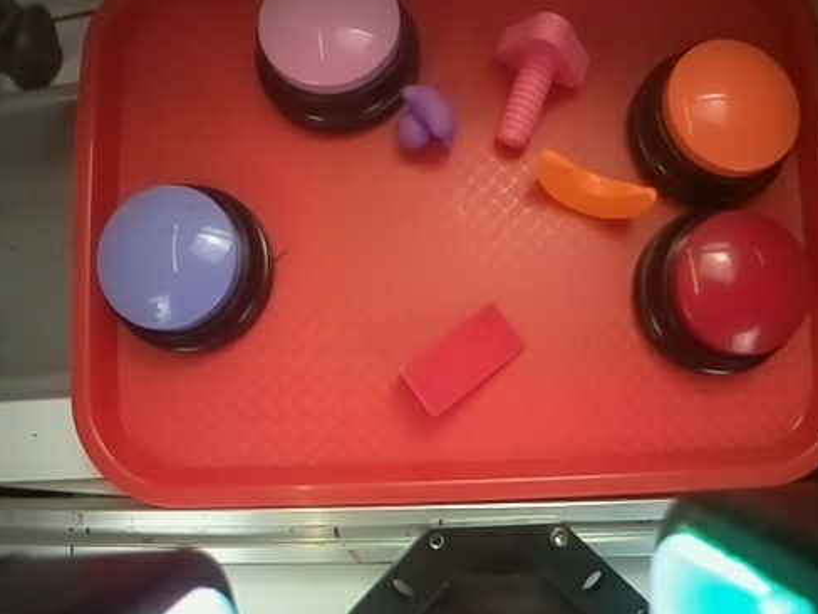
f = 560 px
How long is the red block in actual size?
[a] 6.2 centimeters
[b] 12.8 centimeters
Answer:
[a] 6.2 centimeters
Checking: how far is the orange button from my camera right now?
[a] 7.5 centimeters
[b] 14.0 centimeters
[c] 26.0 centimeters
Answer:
[c] 26.0 centimeters
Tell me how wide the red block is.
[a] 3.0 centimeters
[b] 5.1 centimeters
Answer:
[a] 3.0 centimeters
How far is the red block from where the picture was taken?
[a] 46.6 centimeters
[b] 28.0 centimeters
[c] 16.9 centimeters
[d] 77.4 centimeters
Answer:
[b] 28.0 centimeters
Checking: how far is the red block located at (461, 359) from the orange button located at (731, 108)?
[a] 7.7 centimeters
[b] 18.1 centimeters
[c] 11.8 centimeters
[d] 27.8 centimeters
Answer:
[b] 18.1 centimeters
